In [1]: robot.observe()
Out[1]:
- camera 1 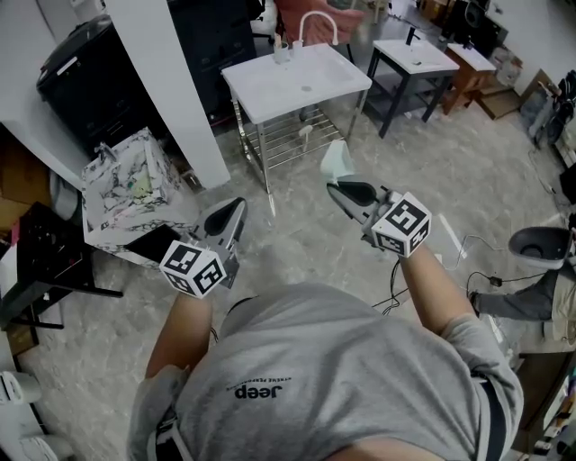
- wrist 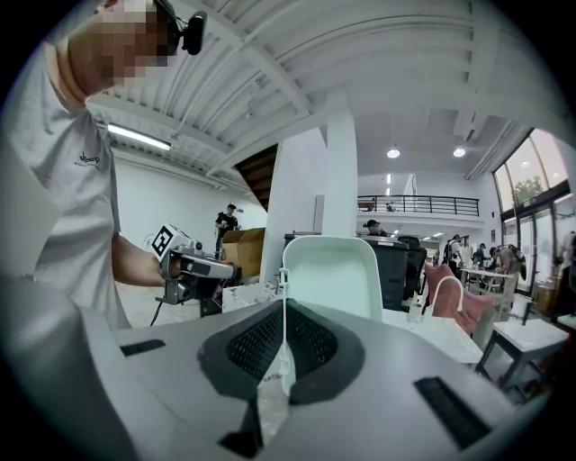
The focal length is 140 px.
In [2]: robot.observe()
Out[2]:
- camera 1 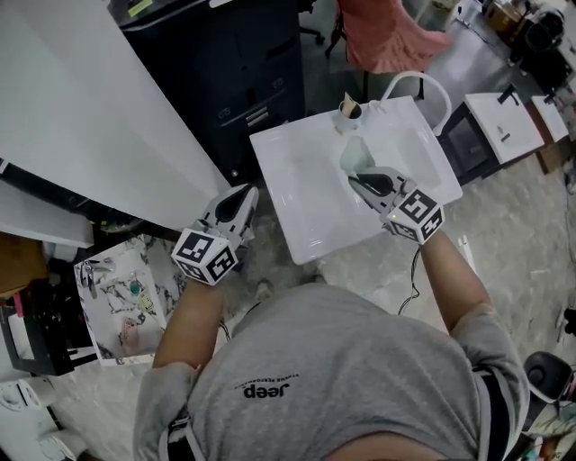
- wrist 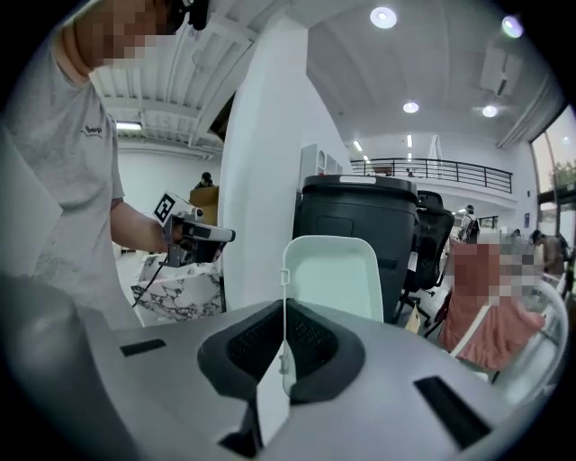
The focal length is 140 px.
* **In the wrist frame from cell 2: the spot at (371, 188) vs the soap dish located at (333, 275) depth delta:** 30 cm.
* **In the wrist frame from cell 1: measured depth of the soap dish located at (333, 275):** 13 cm.
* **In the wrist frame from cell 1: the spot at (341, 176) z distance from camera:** 93 cm.
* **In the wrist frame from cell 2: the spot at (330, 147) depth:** 228 cm.
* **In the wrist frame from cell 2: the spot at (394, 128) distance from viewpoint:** 327 cm.
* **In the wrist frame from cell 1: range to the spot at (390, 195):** 488 cm.
